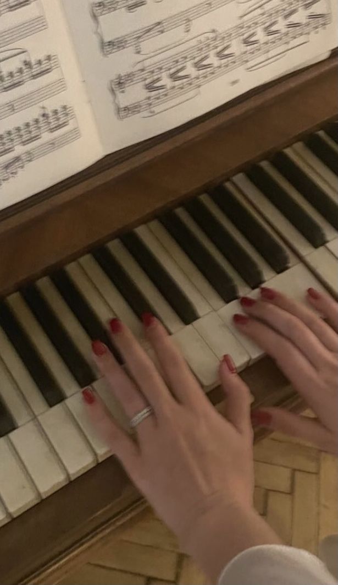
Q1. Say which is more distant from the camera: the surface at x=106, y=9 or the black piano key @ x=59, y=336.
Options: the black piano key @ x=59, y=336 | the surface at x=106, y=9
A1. the black piano key @ x=59, y=336

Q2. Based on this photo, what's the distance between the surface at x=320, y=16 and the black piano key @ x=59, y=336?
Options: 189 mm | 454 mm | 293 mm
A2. 293 mm

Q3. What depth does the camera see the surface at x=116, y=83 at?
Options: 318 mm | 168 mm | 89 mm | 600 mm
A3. 600 mm

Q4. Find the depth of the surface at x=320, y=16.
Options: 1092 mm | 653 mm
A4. 653 mm

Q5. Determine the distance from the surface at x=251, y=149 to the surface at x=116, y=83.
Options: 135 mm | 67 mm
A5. 135 mm

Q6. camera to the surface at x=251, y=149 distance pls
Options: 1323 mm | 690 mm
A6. 690 mm

